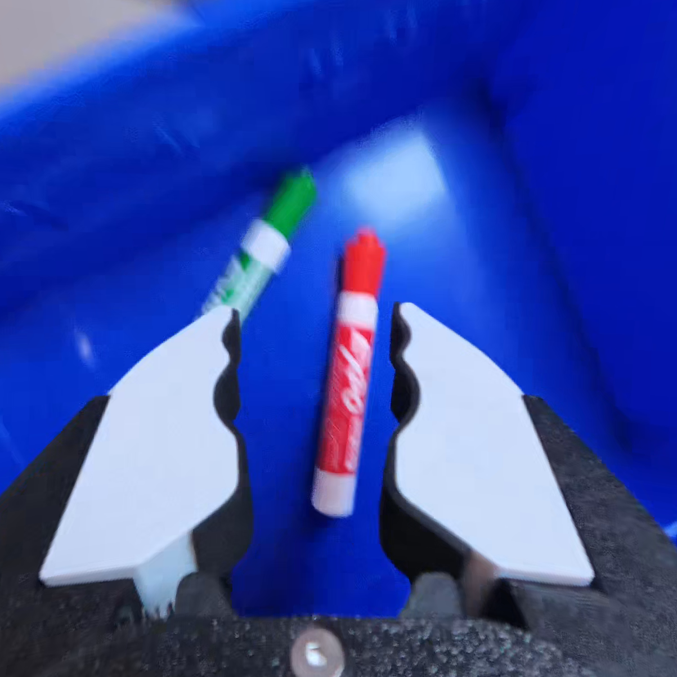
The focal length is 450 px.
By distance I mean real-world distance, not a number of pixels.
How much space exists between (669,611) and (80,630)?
0.241 feet

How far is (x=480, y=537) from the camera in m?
0.067

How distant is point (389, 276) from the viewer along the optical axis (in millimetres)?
210

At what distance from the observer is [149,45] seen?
9.2 cm

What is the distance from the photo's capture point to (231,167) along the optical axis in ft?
0.530

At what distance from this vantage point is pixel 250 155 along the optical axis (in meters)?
0.159

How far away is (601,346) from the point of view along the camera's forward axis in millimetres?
213

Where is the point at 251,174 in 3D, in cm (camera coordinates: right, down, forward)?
(-3.4, -6.4, 17.5)

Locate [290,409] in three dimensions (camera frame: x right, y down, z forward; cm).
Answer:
(-2.3, 3.3, 20.9)

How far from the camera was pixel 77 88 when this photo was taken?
9.2cm

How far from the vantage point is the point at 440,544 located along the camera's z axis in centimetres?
6.7

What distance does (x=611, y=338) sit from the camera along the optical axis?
0.206m

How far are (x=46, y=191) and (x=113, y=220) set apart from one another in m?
0.035

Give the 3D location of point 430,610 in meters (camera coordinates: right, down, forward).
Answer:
(0.011, 0.034, 0.057)
